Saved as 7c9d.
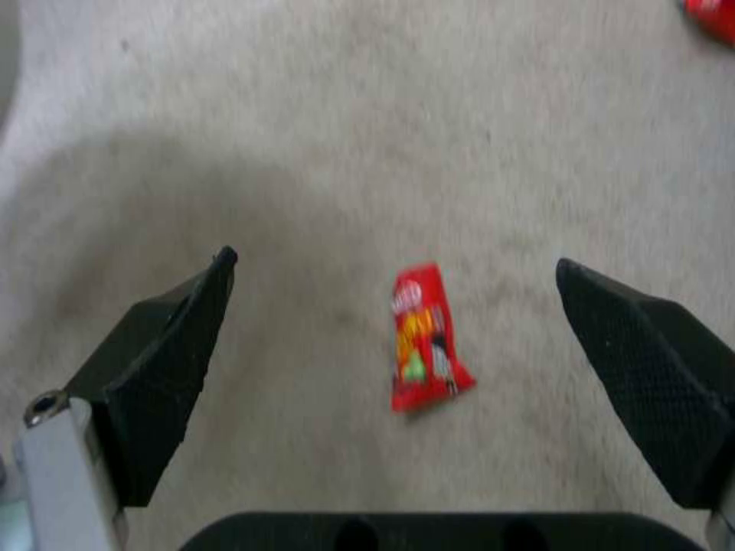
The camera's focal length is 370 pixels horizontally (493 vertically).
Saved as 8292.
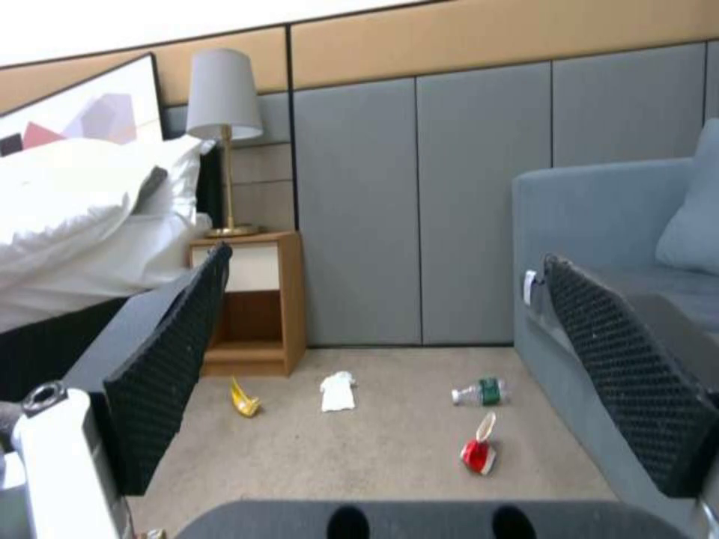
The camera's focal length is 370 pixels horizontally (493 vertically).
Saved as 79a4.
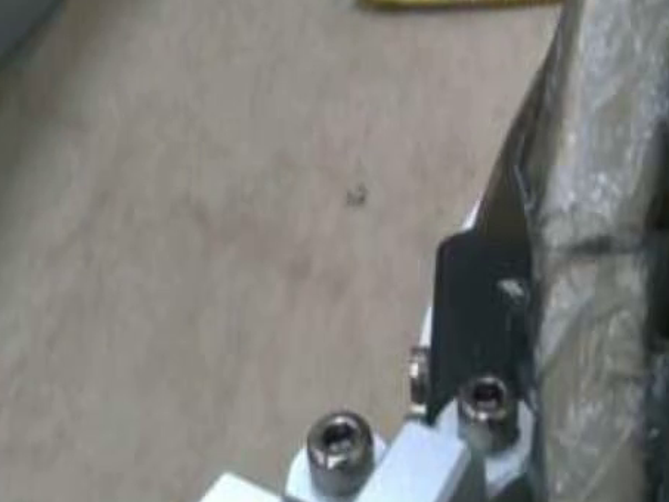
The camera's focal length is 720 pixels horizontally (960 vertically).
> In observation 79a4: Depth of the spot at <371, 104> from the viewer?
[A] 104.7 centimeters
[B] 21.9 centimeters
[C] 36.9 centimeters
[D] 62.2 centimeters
[D] 62.2 centimeters
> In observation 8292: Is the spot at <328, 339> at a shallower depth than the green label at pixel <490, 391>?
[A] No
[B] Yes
[A] No
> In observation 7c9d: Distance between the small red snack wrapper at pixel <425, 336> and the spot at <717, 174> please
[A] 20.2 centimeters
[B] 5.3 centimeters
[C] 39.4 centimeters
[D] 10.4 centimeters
[A] 20.2 centimeters
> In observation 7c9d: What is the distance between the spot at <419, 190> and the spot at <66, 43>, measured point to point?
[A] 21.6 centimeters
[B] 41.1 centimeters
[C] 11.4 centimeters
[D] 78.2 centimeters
[B] 41.1 centimeters
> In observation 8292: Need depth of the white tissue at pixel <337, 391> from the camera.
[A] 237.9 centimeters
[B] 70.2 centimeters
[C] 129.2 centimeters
[C] 129.2 centimeters
